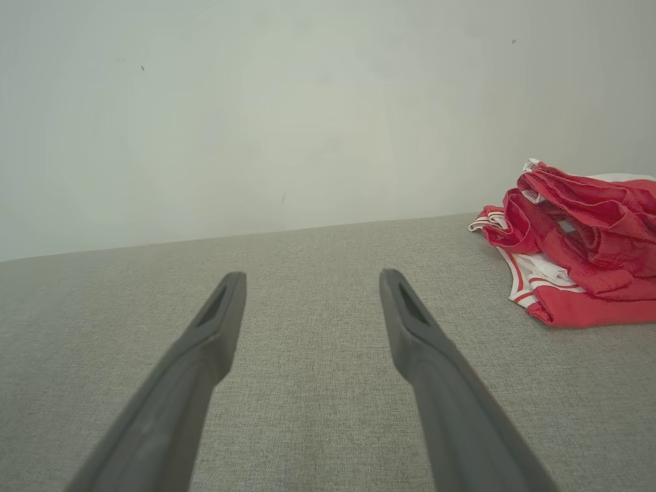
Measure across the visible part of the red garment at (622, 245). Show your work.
Physical size ≈ 10.3 cm
Edge pixels: (622, 182), (622, 322)
Size in the image = 322 - 182 = 140 px
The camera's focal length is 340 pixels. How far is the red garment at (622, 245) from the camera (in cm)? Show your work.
Distance = focal length · physical size / size in the image = 340 · 10.3 / 140 = 25.0 cm
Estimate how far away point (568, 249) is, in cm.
28.1
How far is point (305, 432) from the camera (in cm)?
19.5
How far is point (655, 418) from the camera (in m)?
0.18
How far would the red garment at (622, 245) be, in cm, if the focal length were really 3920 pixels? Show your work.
Distance = focal length · physical size / size in the image = 3920 · 10.3 / 140 = 288.4 cm
